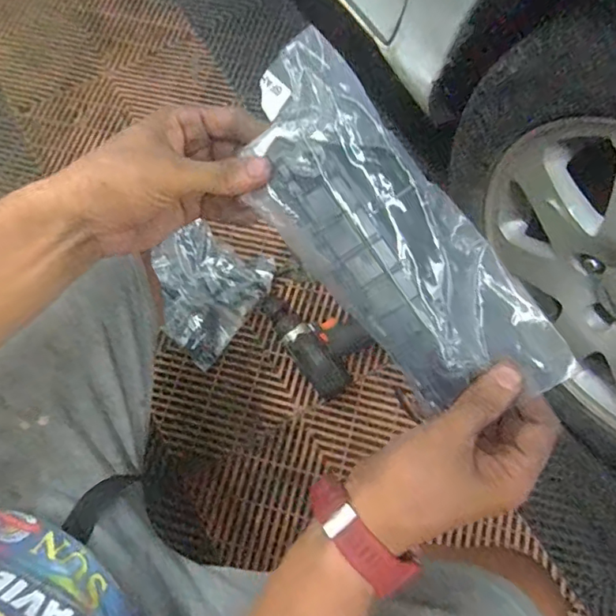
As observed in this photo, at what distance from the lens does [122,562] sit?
1.443ft

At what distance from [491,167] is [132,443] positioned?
50.5cm

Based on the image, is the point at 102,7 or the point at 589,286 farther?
the point at 102,7

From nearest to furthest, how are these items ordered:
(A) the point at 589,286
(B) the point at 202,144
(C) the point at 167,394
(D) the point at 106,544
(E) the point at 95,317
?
(B) the point at 202,144, (D) the point at 106,544, (E) the point at 95,317, (A) the point at 589,286, (C) the point at 167,394

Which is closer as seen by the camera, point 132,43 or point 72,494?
point 72,494

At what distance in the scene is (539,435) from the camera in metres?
0.319

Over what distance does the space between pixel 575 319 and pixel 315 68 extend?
489mm

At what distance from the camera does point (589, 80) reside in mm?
464

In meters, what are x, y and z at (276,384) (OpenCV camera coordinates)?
(-0.049, 0.120, 0.839)

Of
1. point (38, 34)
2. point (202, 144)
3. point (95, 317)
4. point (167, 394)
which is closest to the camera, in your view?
point (202, 144)

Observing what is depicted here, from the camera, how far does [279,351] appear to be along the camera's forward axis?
33.62 inches

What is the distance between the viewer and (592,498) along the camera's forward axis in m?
0.719

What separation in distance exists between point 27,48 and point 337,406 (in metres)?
0.985

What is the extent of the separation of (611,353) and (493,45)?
14.63 inches

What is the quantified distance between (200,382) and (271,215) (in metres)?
0.538

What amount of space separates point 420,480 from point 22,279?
0.881ft

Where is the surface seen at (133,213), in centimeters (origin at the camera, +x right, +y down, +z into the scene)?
(-10.7, -5.8, 32.7)

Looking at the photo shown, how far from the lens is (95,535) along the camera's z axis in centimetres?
44.3

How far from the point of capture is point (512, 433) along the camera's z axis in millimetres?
333

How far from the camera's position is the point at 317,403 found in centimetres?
82.3

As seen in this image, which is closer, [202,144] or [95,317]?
[202,144]

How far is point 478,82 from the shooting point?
1.961 ft

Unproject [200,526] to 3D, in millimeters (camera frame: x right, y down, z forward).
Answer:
(-155, 317, 772)
